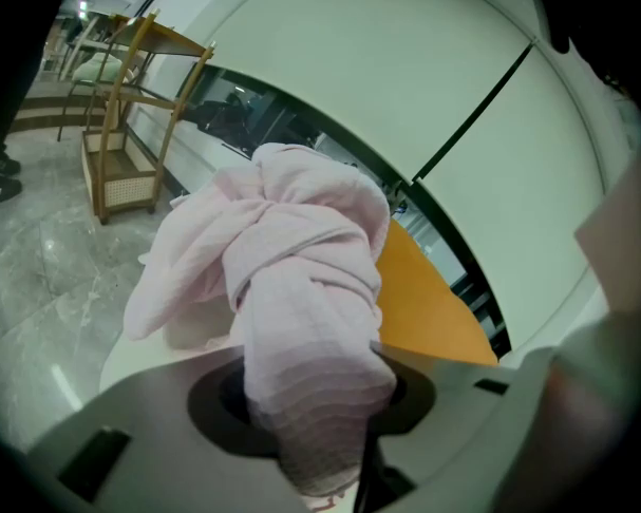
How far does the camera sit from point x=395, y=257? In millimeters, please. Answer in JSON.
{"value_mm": 295}

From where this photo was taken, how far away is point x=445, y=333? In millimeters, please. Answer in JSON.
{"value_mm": 230}

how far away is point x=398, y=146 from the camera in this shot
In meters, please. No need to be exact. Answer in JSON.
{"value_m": 0.55}

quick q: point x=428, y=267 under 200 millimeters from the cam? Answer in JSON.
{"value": false}

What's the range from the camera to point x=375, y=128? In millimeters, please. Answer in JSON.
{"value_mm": 539}

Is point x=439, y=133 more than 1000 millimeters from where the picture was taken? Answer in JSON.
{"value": false}

